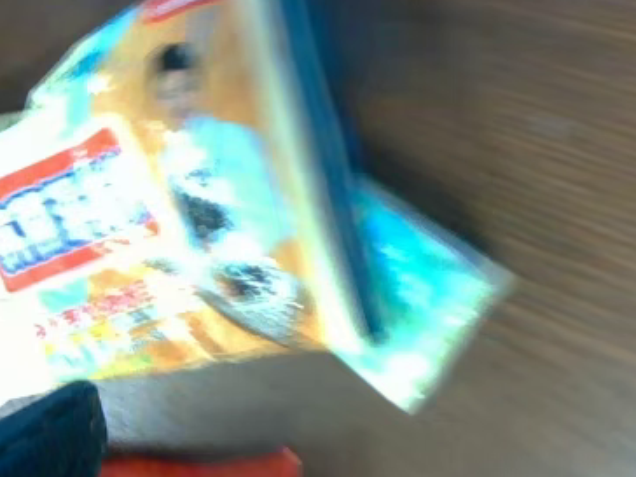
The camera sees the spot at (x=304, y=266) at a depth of 17.5 cm.
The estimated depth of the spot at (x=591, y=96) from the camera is 17.3 cm.
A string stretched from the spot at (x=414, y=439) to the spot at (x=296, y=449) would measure 5.1 cm.
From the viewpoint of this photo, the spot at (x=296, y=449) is 23.3 cm away.
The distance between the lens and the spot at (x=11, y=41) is 28.7 cm.
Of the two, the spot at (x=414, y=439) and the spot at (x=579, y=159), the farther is the spot at (x=414, y=439).
